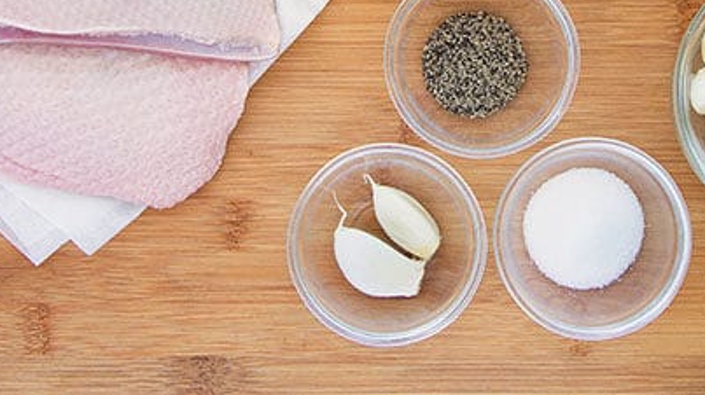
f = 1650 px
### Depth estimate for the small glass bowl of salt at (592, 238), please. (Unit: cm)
70.2 centimetres

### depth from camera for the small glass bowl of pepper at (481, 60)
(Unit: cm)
71.7 centimetres

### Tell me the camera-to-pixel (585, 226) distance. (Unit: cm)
70.2 centimetres

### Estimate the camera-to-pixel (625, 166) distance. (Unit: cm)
71.5 centimetres

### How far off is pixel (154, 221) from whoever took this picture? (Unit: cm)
71.3 centimetres

